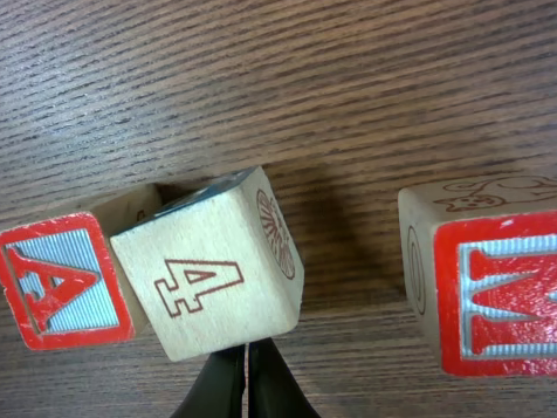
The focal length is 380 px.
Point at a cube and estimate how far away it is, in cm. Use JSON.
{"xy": [513, 242], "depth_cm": 6.1}
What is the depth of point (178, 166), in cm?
10.0
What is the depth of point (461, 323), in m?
0.066
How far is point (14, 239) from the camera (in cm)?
8.1
